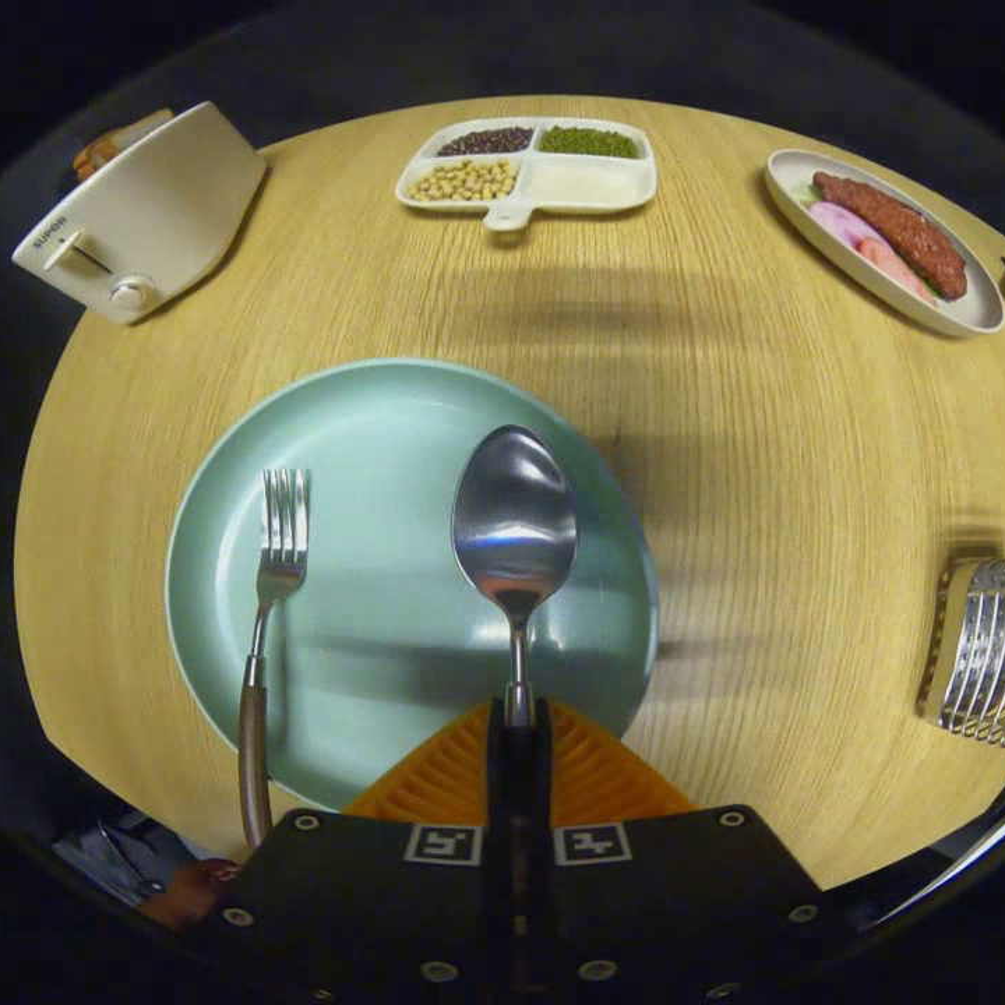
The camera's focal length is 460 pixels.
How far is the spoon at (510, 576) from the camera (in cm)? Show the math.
Physical size ≈ 3.2 cm
Opposite edges: (465, 576), (567, 576)
Size in pixels = 567 − 465 = 102 px
Depth = focal length × physical size ÷ size in pixels = 460 × 3.2 ÷ 102 = 14.4 cm
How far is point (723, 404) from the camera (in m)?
0.191
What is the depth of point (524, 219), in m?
0.192
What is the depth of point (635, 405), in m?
0.196
